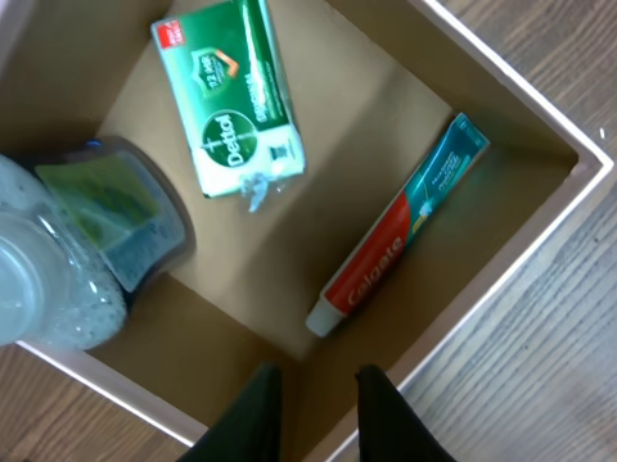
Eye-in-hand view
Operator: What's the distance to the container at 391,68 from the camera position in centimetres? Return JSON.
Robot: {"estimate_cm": 22.4}
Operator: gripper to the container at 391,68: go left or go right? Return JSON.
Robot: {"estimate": "right"}
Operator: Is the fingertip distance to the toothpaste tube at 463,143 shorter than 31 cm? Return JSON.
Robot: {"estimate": true}
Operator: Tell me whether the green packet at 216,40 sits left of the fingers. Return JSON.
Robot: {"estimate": true}
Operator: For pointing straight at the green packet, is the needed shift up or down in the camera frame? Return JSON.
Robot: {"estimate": "up"}
